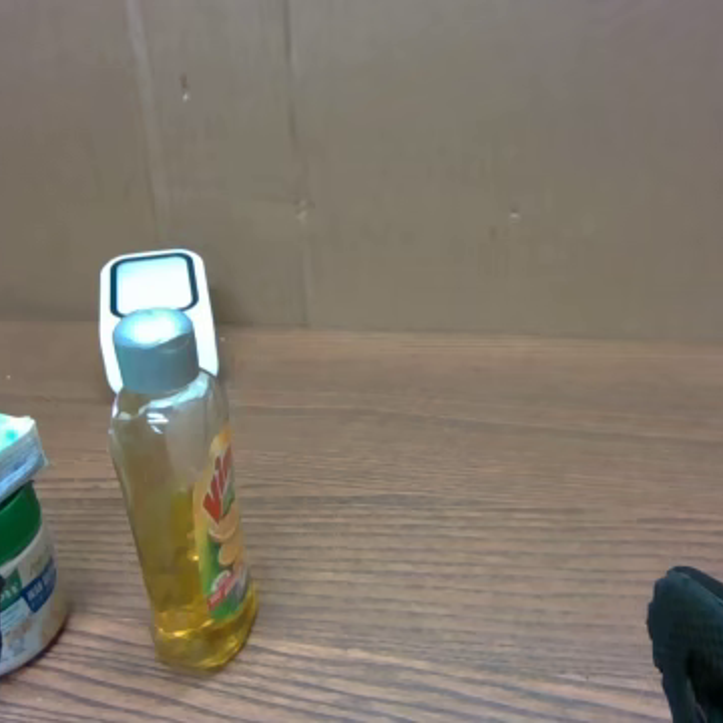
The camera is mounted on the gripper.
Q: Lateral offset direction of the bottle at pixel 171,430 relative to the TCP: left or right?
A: Left.
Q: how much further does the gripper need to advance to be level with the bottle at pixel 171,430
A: 14.5 cm.
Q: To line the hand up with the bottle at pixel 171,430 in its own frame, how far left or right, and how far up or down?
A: Left 6.6 cm, down 5.9 cm.
